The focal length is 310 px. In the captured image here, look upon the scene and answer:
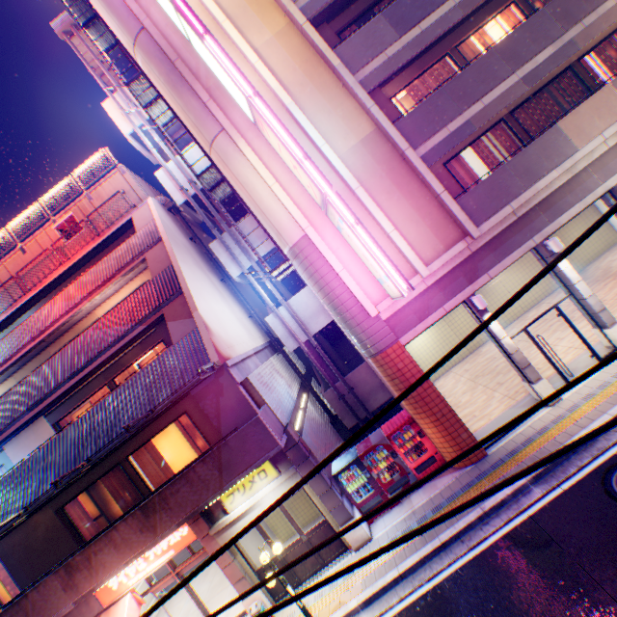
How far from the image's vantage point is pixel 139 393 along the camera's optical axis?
32.8 feet

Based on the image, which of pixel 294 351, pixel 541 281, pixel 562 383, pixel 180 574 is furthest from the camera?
pixel 294 351

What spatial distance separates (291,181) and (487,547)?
447 inches

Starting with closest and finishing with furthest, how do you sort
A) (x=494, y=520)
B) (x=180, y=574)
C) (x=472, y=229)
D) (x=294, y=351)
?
1. (x=494, y=520)
2. (x=472, y=229)
3. (x=180, y=574)
4. (x=294, y=351)

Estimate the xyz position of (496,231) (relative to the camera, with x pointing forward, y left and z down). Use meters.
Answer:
(9.71, -5.90, -2.41)

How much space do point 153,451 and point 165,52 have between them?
13600 millimetres

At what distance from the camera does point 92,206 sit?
671 inches

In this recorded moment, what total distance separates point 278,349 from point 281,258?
18.3 feet

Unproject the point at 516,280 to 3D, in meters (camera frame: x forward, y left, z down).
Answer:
(17.00, -11.45, -1.57)

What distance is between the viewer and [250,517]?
32.9ft

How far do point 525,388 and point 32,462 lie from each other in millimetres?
17424

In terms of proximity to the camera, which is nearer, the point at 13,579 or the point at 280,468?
the point at 280,468

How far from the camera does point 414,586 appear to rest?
7750mm

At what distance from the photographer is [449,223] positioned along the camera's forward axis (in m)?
9.88

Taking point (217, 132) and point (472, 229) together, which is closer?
point (472, 229)

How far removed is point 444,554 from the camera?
26.0 feet

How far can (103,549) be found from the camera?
9344 mm

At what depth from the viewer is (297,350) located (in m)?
22.0

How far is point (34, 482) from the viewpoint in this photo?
32.8 feet

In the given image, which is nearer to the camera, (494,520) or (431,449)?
(494,520)

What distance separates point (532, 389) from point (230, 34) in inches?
595

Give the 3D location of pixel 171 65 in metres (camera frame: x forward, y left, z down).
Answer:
(10.44, 4.65, -8.24)

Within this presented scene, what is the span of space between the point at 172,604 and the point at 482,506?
15.8 metres
